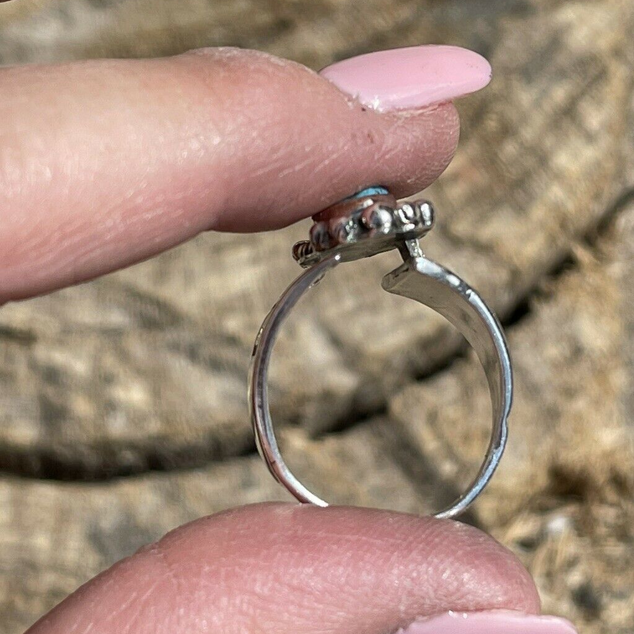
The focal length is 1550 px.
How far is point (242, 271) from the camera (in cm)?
14.5
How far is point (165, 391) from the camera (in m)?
0.14
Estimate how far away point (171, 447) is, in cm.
14.1
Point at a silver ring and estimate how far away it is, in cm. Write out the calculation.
Position in the image: (411, 282)
Edge pixels: (357, 193), (437, 517)
Size in pixels = sqrt((437 - 357)^2 + (517 - 193)^2) = 334 px
Actual size ≈ 2.5 cm
Depth = focal length * actual size / size in pixels = 1550 * 2.5 / 334 = 11.6 cm
